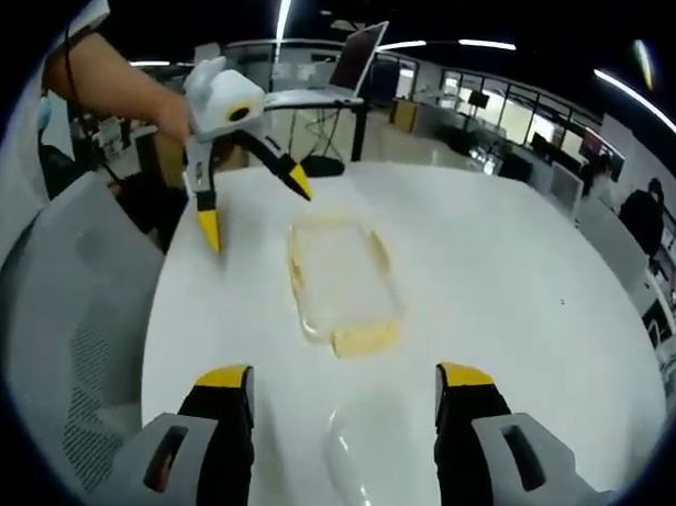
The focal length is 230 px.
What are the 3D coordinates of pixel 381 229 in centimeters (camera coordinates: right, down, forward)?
(6.5, -3.4, 33.8)

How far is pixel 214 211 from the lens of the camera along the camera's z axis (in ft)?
0.731

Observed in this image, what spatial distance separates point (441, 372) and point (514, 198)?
73.7cm

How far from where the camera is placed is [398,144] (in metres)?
3.276

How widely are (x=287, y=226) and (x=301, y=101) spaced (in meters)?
0.366

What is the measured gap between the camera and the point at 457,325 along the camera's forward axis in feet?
0.734

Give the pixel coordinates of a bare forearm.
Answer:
(108,80)

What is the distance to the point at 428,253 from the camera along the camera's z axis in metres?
0.310

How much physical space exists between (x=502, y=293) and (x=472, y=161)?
163.78 inches

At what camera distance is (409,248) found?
31.3cm

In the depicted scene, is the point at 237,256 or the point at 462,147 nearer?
the point at 237,256

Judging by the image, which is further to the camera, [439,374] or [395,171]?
[395,171]

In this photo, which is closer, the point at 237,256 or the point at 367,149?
the point at 237,256

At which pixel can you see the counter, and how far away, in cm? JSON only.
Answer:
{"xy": [514, 283], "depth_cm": 28.1}

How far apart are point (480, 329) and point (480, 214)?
30.2 cm

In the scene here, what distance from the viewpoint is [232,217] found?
32.7cm

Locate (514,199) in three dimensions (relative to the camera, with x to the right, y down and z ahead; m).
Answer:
(0.554, -0.172, 0.564)

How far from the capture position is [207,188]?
216 millimetres

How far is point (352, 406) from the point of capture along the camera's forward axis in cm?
15.9
